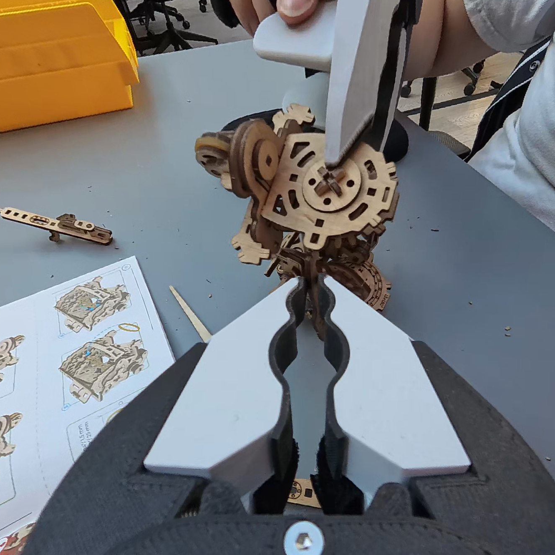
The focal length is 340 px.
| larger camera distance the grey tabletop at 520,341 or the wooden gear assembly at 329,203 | The grey tabletop |
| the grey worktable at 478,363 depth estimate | 0.172 m |
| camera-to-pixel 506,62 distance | 2.329 m |
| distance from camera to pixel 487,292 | 0.204 m |
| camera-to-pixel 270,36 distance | 0.156 m |
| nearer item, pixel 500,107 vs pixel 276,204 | Pixel 276,204 |
